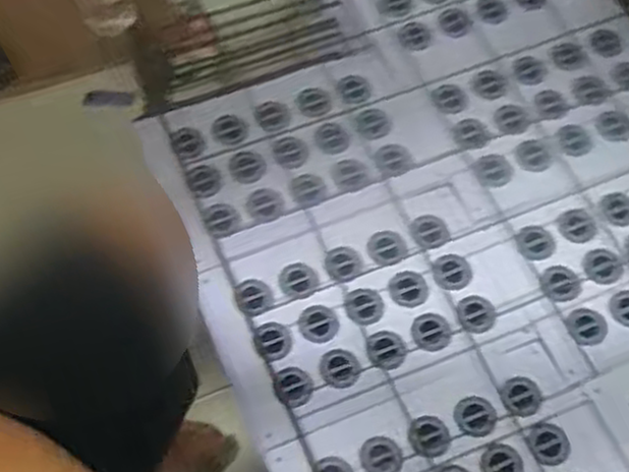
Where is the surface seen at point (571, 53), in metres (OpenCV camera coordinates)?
(0.330, -0.234, 1.060)

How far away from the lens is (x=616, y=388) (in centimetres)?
83.6

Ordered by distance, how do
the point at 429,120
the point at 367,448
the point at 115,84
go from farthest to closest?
the point at 115,84 > the point at 429,120 > the point at 367,448

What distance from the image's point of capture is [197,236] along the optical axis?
90.8cm

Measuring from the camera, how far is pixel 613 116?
1028mm

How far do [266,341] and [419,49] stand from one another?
1.476ft

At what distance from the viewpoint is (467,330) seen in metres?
0.890

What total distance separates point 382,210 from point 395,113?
13.7 cm

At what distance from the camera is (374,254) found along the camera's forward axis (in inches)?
36.18

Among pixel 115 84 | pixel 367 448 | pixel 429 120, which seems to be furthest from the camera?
pixel 115 84

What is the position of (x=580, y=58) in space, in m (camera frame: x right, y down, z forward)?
(0.341, -0.227, 1.059)

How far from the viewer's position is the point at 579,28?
3.515 ft

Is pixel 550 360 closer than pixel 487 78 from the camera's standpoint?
Yes

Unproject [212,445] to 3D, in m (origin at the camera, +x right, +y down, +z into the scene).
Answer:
(-0.140, 0.286, 1.057)

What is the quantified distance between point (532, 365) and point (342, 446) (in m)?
0.230

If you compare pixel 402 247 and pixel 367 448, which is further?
pixel 402 247

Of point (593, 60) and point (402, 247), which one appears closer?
point (402, 247)

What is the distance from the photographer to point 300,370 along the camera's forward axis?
855 millimetres

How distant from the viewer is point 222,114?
0.988 meters

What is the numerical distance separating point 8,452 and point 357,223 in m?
0.602

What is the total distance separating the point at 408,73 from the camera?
1.035 m

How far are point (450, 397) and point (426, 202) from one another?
23.6 centimetres

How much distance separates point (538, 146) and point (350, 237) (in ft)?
0.882
